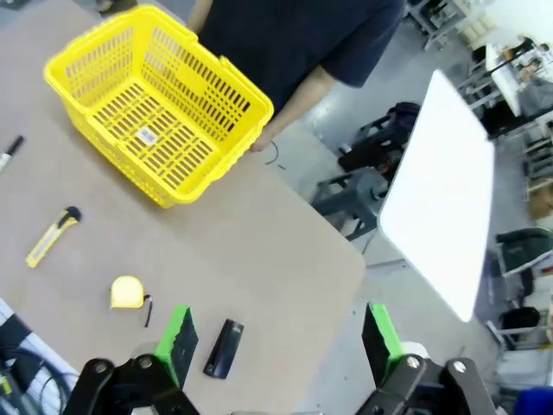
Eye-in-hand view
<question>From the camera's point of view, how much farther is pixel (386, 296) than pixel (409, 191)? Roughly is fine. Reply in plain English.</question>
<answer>104 centimeters behind.</answer>
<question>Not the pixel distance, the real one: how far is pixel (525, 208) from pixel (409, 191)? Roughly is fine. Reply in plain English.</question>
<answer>I'd say 468 centimeters.</answer>
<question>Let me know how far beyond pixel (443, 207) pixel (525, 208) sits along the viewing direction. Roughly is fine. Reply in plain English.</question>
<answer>288 centimeters more distance.</answer>
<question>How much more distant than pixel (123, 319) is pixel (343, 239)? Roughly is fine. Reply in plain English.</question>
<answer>28 centimeters behind.</answer>
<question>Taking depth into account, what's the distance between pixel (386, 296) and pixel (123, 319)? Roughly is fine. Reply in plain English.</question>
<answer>The distance is about 189 centimeters.</answer>
